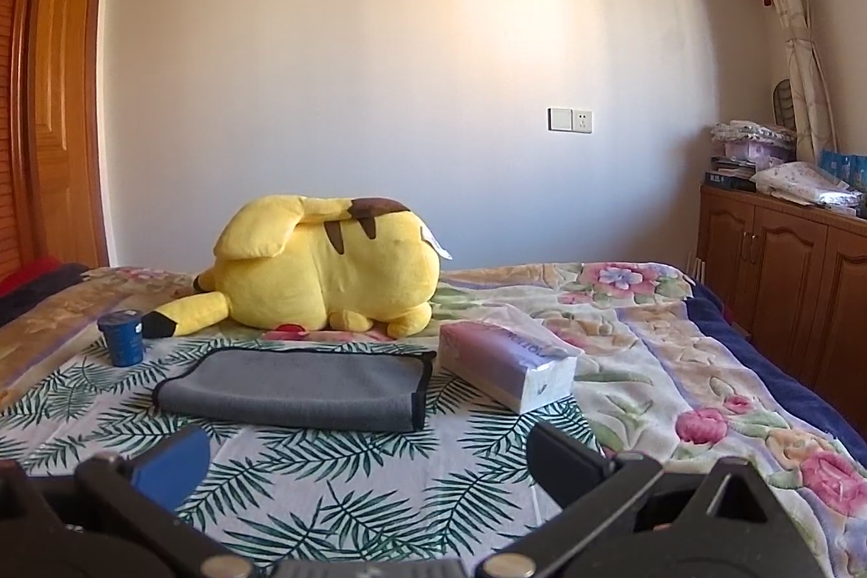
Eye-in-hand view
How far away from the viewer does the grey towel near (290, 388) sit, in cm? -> Roughly 51.0 cm.
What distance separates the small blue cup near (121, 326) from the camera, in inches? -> That's 22.2 in.
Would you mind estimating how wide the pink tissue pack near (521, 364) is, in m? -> Something like 0.096 m.
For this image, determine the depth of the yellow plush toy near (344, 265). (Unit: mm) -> About 737 mm.
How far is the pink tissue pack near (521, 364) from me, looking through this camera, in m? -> I'd estimate 0.458 m.
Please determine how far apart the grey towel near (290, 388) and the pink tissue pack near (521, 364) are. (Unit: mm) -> About 242 mm apart.
